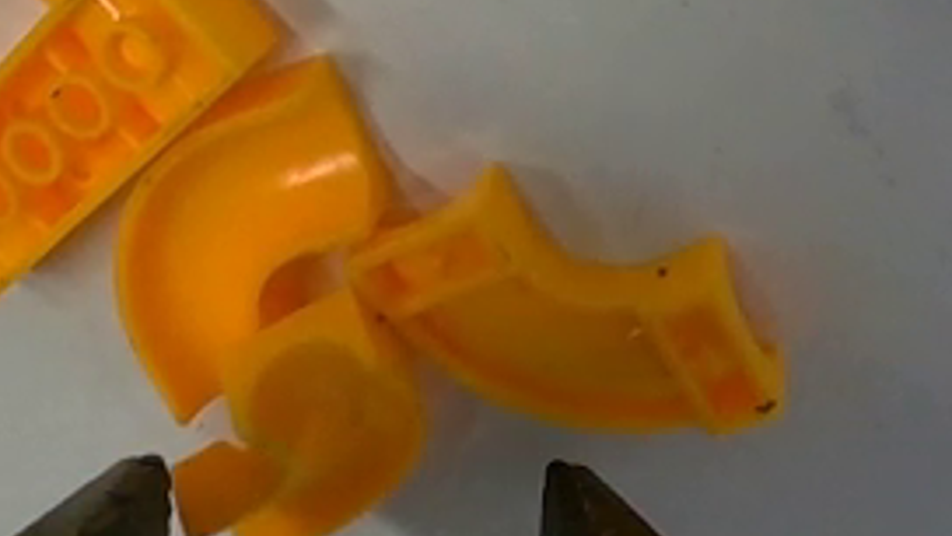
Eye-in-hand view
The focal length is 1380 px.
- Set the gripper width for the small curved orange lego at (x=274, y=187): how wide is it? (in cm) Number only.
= 1.6
